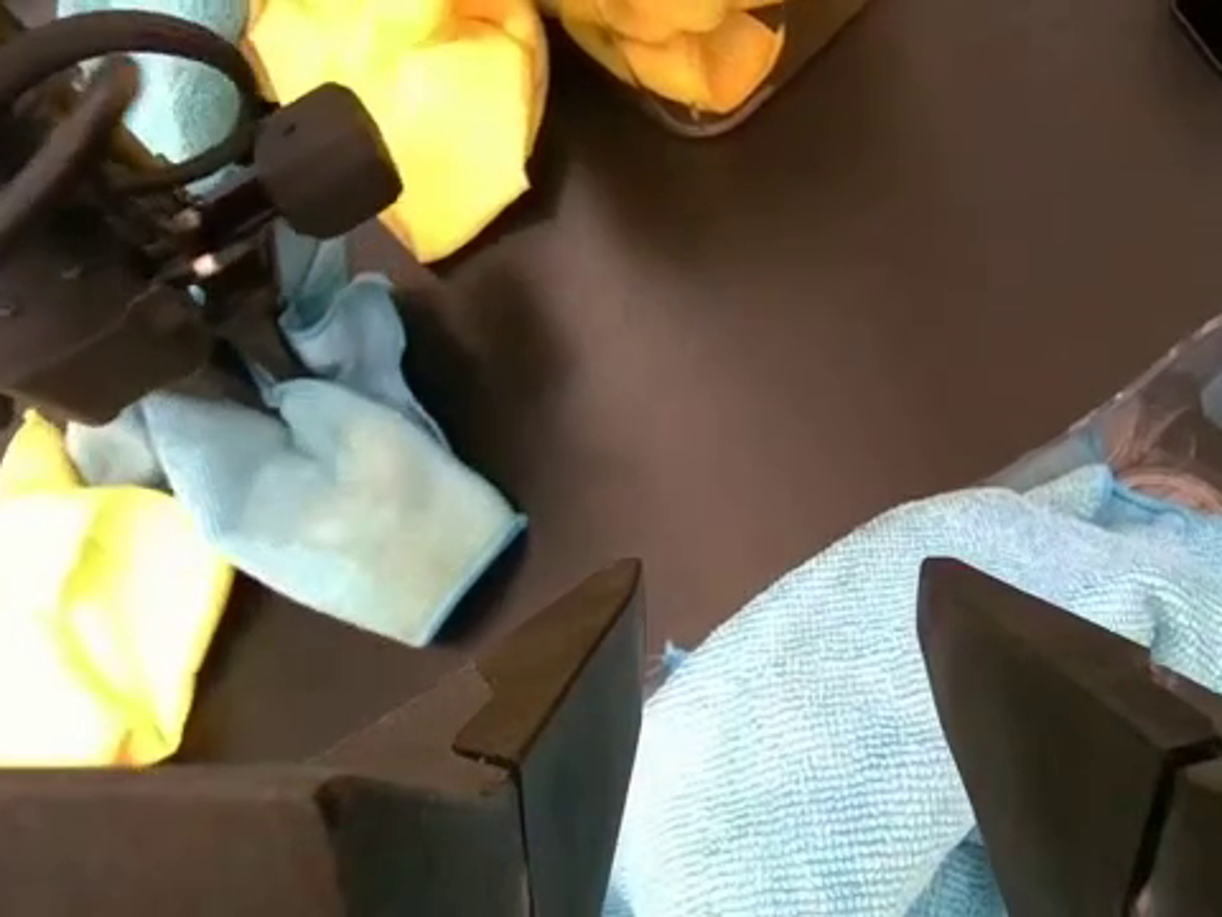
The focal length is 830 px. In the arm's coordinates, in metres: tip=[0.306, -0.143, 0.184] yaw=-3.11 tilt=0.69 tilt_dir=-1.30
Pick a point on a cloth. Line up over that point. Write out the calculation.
Cloth: pixel (49, 640)
Going straight down, the gripper lands at: (842, 690)
Offset right in the image ≈ -0.305 m
Offset up in the image ≈ 0.019 m
Image right, in the arm's axes = (cos(yaw), sin(yaw)) = (cos(-3.11), sin(-3.11)) = (-1.000, -0.032)
Image up, in the arm's axes = (-sin(yaw), cos(yaw)) = (0.032, -1.000)
Move = offset right × image right + offset up × image up = -0.305 × (-1.000, -0.032) + 0.019 × (0.032, -1.000) = (0.306, -0.009) m
Target = tip + move = (0.306, -0.143) + (0.306, -0.009) = (0.612, -0.152) m
Distance to move = √(0.306² + (-0.009)²) = 0.306 m
Already lined up (within 0.02 m)? 0.306 ≥ 0.02, so no
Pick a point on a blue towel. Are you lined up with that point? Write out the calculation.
Blue towel: pixel (332, 497)
Going straight down, the gripper lands at: (842, 690)
Offset right in the image ≈ -0.179 m
Offset up in the image ≈ 0.067 m
Image right, in the arm's axes = (cos(yaw), sin(yaw)) = (cos(-3.11), sin(-3.11)) = (-1.000, -0.032)
Image up, in the arm's axes = (-sin(yaw), cos(yaw)) = (0.032, -1.000)
Move = offset right × image right + offset up × image up = -0.179 × (-1.000, -0.032) + 0.067 × (0.032, -1.000) = (0.181, -0.061) m
Target = tip + move = (0.306, -0.143) + (0.181, -0.061) = (0.487, -0.204) m
Distance to move = √(0.181² + (-0.061)²) = 0.191 m
Lined up (within 0.02 m)? 0.191 ≥ 0.02, so no
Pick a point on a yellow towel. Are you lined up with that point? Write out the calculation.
Yellow towel: pixel (439, 59)
Going straight down, the gripper lands at: (842, 690)
Offset right in the image ≈ -0.158 m
Offset up in the image ≈ 0.262 m
Image right, in the arm's axes = (cos(yaw), sin(yaw)) = (cos(-3.11), sin(-3.11)) = (-1.000, -0.032)
Image up, in the arm's axes = (-sin(yaw), cos(yaw)) = (0.032, -1.000)
Move = offset right × image right + offset up × image up = -0.158 × (-1.000, -0.032) + 0.262 × (0.032, -1.000) = (0.166, -0.257) m
Target = tip + move = (0.306, -0.143) + (0.166, -0.257) = (0.472, -0.400) m
Distance to move = √(0.166² + (-0.257)²) = 0.306 m
Lined up (within 0.02 m)? 0.306 ≥ 0.02, so no
